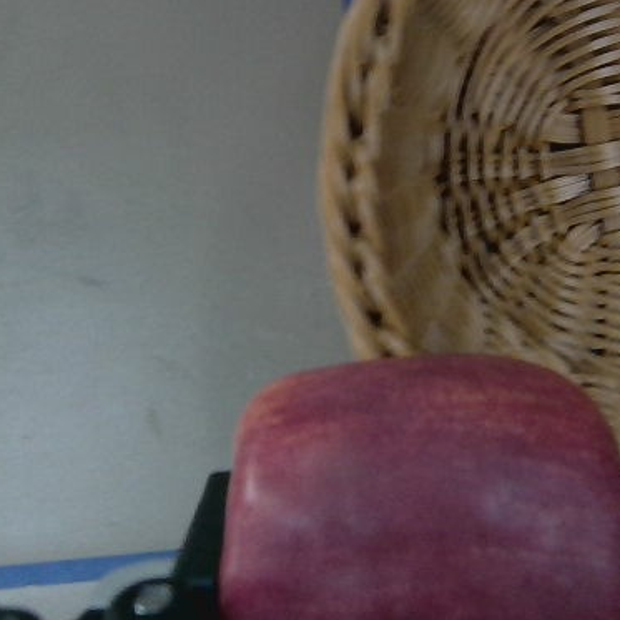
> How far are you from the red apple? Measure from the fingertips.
0.049 metres.
